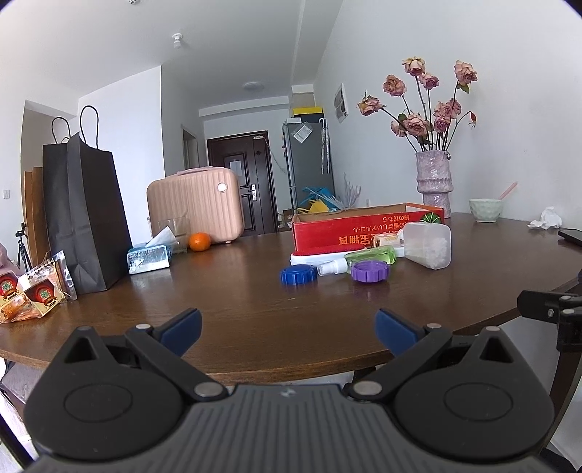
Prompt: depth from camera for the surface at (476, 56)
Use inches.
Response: 24.9 inches

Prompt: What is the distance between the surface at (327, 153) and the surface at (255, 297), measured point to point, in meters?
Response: 3.246 meters

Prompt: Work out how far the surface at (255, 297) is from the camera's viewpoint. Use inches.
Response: 14.1 inches

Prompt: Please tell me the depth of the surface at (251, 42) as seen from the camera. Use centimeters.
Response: 245.6 centimeters

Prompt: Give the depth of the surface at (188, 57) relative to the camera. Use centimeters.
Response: 251.4 centimeters

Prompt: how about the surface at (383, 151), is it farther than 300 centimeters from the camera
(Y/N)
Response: N

